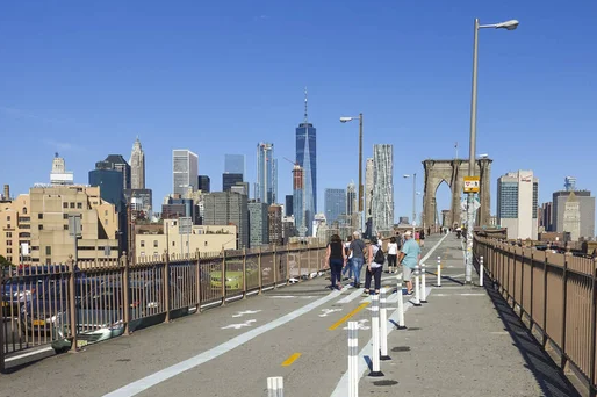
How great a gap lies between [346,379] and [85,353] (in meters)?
4.85

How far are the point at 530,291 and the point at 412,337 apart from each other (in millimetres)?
2326

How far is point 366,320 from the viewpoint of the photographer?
13831 millimetres

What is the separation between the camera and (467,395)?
24.8ft

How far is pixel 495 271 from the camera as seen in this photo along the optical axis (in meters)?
21.0

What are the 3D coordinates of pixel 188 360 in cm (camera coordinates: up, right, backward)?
(-256, -173, -1000)

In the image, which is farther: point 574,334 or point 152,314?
point 152,314

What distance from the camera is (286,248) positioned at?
23.4 meters

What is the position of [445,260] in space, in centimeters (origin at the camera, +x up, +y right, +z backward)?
(-368, 870, -3695)

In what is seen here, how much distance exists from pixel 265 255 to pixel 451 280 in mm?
7964

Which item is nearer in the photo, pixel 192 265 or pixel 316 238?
pixel 192 265

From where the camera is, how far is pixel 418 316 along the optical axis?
14325 mm

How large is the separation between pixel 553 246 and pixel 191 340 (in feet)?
91.2

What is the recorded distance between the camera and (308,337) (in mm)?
11876

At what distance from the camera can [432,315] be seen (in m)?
14.5

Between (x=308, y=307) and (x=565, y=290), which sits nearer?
(x=565, y=290)

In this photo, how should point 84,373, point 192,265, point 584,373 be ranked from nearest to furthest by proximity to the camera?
1. point 584,373
2. point 84,373
3. point 192,265

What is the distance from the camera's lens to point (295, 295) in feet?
65.0

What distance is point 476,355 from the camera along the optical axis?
9866mm

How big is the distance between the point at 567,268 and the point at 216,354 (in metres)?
5.65

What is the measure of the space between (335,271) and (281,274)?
9.06ft

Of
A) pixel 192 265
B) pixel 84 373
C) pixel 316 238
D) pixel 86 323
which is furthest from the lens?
pixel 316 238

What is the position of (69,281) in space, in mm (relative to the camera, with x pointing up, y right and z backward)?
(-1401, -3866, -10719)
